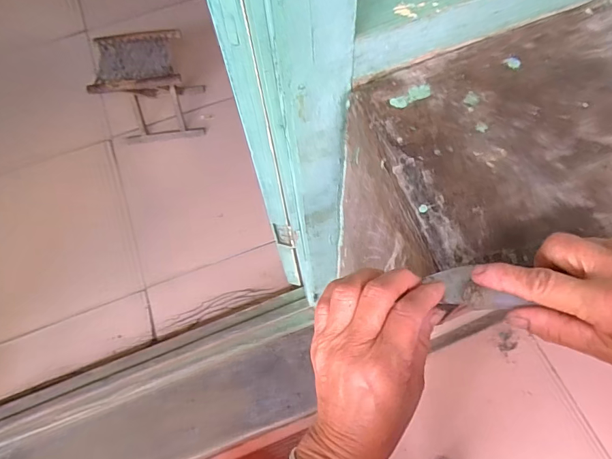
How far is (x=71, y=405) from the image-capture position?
1061 millimetres

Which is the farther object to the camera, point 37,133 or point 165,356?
point 37,133

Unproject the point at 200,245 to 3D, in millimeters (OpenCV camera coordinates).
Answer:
(-334, 51, 1292)

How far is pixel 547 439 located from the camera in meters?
1.087

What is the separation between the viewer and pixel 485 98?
1.177ft

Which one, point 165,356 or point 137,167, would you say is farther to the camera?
point 137,167

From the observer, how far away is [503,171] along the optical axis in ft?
1.095

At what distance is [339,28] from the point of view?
0.318 metres

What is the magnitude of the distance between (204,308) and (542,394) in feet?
3.171

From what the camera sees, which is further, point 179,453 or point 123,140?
point 123,140

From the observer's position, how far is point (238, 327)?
3.663 ft

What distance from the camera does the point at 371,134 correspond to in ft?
1.160

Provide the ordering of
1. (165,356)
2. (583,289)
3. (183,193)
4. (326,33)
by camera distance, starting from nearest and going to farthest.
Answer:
(583,289) → (326,33) → (165,356) → (183,193)

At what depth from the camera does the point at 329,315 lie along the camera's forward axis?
10.89 inches

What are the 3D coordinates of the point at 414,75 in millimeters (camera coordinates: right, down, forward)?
(98, -139, 371)

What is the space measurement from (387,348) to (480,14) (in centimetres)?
31.4

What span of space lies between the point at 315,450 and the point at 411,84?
0.305m

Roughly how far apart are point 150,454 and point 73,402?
0.800 feet

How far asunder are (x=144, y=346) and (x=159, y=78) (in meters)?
0.761

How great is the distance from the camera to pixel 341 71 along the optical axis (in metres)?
0.359

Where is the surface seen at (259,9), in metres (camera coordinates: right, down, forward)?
(-0.035, -0.169, 0.316)

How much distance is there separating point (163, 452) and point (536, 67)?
3.903ft

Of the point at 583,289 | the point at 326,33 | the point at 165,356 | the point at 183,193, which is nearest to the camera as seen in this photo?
the point at 583,289
